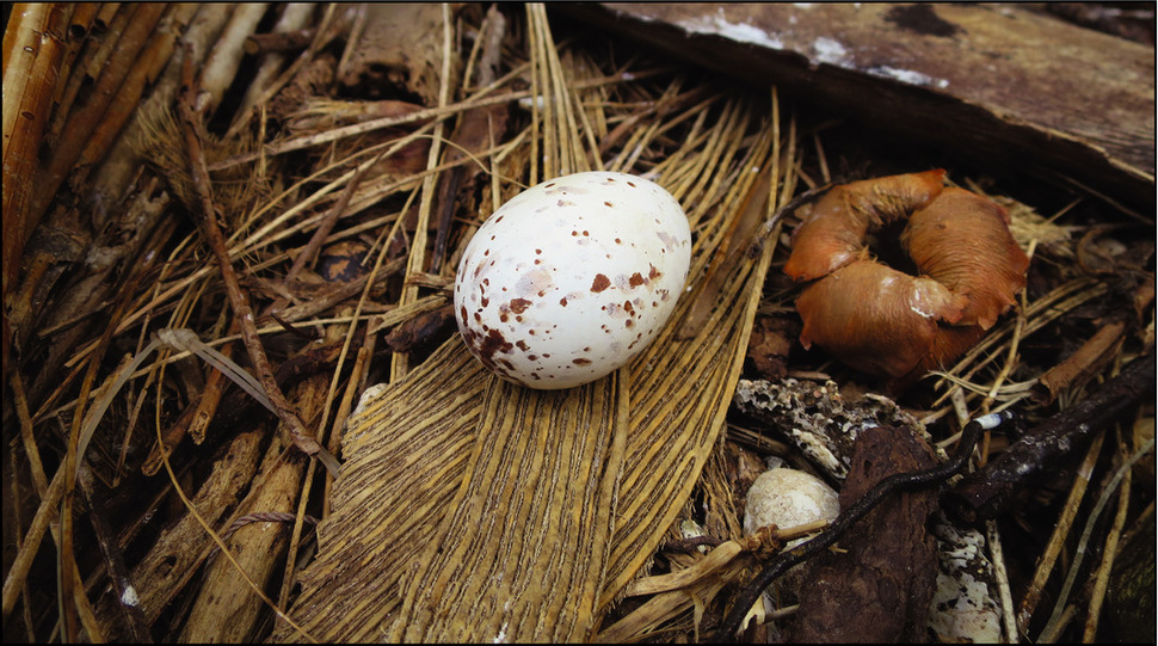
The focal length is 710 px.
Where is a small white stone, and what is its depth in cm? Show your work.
Pixel: (789, 500)
Opposite edges: (744, 506), (838, 497)
Size in the image = √((838 - 744)² + (506 - 497)²) = 94 px
Actual size ≈ 1.8 cm
Distance from the camera = focal length × actual size / size in the image = 710 × 1.8 / 94 = 13.6 cm
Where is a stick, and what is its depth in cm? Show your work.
Pixel: (232, 277)
Opposite edges: (185, 51), (336, 474)
Size in the image = √((336 - 185)² + (474 - 51)²) = 449 px
Actual size ≈ 9.6 cm
Distance from the camera = focal length × actual size / size in the image = 710 × 9.6 / 449 = 15.2 cm
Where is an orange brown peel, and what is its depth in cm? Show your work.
Pixel: (894, 296)
Opposite edges: (801, 294), (1021, 251)
Size in the image = √((1021 - 801)² + (294 - 251)²) = 224 px
Actual size ≈ 4.8 cm
Distance from the camera = focal length × actual size / size in the image = 710 × 4.8 / 224 = 15.2 cm
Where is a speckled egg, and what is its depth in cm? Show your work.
Pixel: (572, 278)
Opposite edges: (469, 348), (679, 207)
Size in the image = √((679 - 469)² + (348 - 207)²) = 253 px
Actual size ≈ 4.6 cm
Distance from the camera = focal length × actual size / size in the image = 710 × 4.6 / 253 = 12.9 cm
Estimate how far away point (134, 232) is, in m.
0.164
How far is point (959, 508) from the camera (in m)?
0.132
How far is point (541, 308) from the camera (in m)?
0.124
